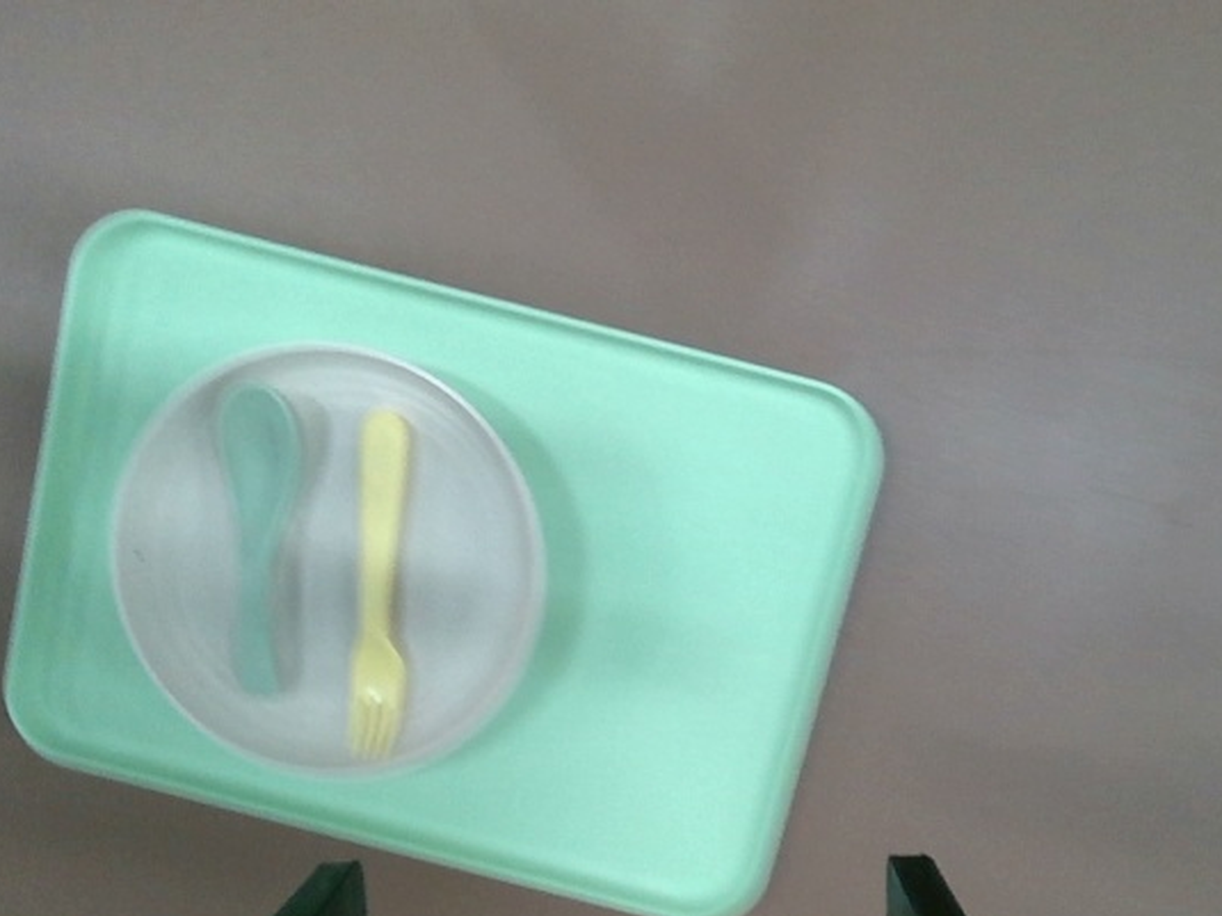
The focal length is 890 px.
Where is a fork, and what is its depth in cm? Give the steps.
Pixel: (378, 668)
Endpoints: (376, 757), (383, 410)
Span in the image = √((383 - 376)² + (757 - 410)²) = 347 px
Actual span ≈ 16.6 cm
Distance = focal length · actual span / span in the image = 890 · 16.6 / 347 = 42.6 cm
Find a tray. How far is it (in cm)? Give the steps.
Pixel: (704, 485)
Endpoints: (39, 472), (825, 673)
Span in the image = √((825 - 39)² + (673 - 472)²) = 811 px
Actual span ≈ 38.3 cm
Distance = focal length · actual span / span in the image = 890 · 38.3 / 811 = 42.0 cm
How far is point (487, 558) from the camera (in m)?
0.42
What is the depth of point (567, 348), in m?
0.41
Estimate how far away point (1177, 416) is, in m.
0.40
